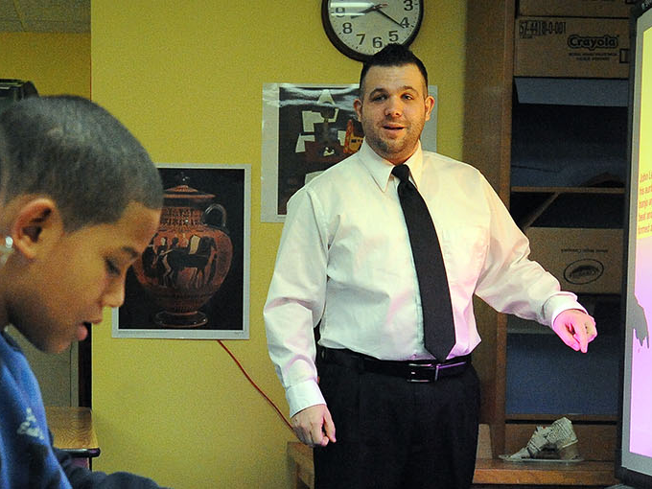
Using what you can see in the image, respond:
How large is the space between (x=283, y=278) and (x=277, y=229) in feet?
3.12

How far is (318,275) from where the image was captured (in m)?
2.52

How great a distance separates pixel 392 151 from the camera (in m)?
2.56

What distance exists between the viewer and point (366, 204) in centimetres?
254

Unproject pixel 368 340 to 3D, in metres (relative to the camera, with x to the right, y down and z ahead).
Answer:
(0.09, 0.22, 2.42)

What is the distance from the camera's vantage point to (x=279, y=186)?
342 cm

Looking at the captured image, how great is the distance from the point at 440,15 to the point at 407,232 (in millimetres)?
1202

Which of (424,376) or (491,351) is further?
(491,351)

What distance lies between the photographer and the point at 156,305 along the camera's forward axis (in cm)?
338

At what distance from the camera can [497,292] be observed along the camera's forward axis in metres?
2.70

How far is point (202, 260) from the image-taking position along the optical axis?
3.40m

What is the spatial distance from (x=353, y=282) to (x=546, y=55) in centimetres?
103

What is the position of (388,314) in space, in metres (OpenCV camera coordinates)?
(0.14, 0.16, 2.42)

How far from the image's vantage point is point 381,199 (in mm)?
2553

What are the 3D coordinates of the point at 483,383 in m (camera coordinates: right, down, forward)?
(0.46, 0.41, 3.22)

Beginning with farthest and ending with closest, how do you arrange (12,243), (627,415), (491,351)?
(491,351)
(627,415)
(12,243)

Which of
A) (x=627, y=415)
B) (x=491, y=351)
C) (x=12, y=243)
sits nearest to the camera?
(x=12, y=243)

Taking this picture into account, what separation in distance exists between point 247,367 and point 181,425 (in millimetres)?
284

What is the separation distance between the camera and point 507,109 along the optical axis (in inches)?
122

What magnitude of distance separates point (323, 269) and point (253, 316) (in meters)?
0.96

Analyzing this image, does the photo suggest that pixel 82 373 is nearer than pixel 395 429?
No

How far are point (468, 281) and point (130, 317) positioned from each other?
1.27 meters

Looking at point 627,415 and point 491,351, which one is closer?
point 627,415
